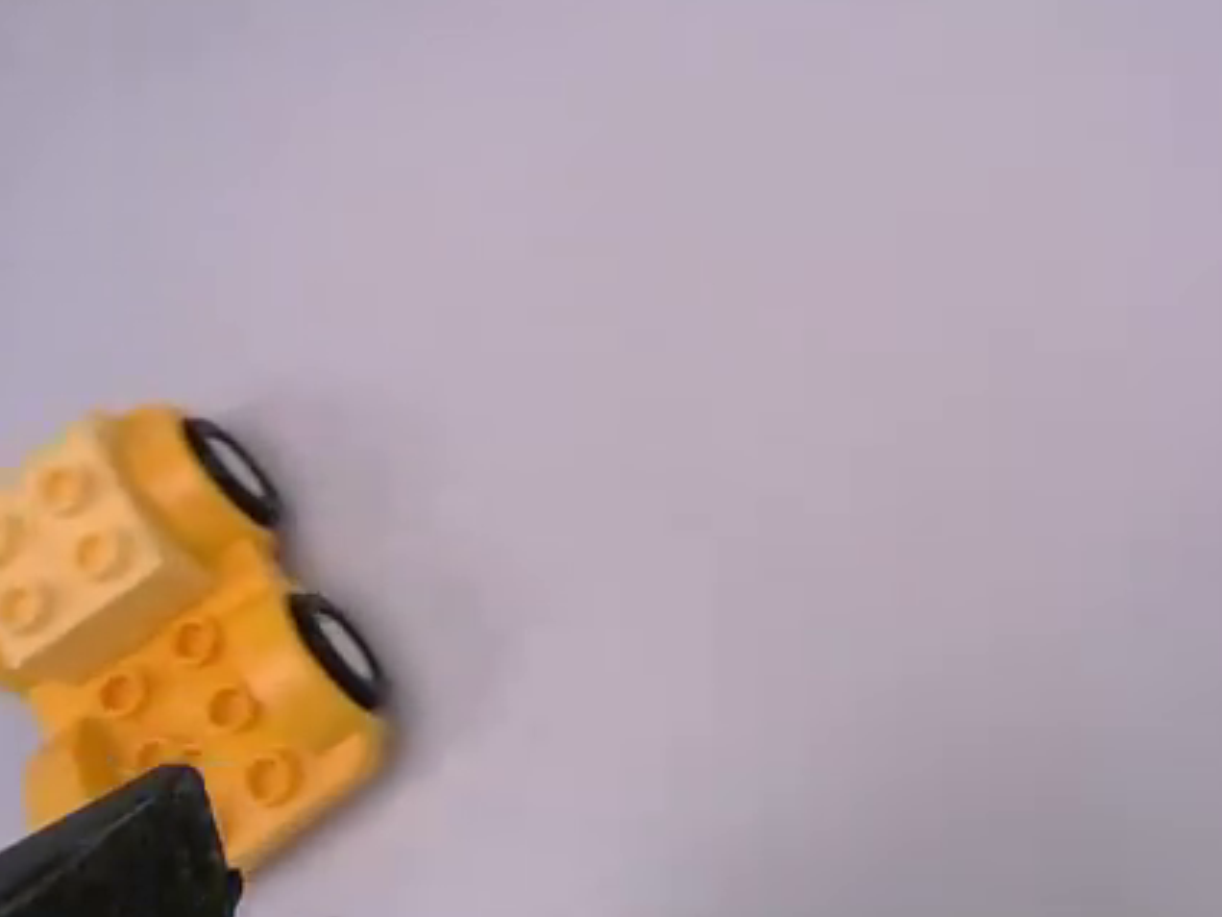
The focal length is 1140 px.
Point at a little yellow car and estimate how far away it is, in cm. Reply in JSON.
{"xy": [243, 716], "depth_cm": 20.8}
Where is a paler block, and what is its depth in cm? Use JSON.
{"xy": [76, 549], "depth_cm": 20.4}
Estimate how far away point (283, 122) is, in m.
0.29
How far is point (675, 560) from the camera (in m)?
0.24
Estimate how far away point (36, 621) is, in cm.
20.1
